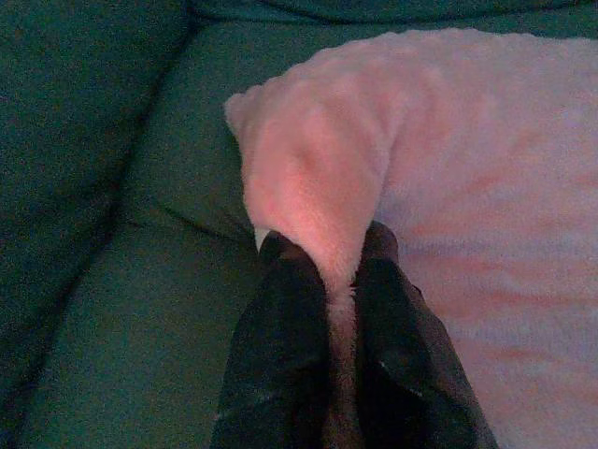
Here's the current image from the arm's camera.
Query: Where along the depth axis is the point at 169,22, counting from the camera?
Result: 30.6 cm, roughly.
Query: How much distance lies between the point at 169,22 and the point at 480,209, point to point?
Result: About 29.9 cm, straight-line.
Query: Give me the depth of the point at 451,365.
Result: 6.0 cm or so.
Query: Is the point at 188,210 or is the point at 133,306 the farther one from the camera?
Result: The point at 188,210.
